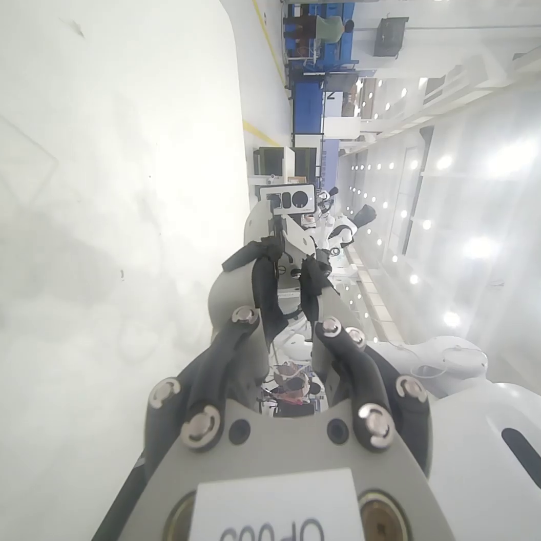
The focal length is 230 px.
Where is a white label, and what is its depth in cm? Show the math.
Position in the image: (313, 506)
Endpoints: (195, 504), (357, 504)
Span in pixels = 357 - 195 = 162 px
Actual span ≈ 3.3 cm
Distance = focal length × actual span / span in pixels = 230 × 3.3 / 162 = 4.7 cm
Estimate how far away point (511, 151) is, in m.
3.86
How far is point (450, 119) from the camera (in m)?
4.90
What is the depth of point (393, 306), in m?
5.80
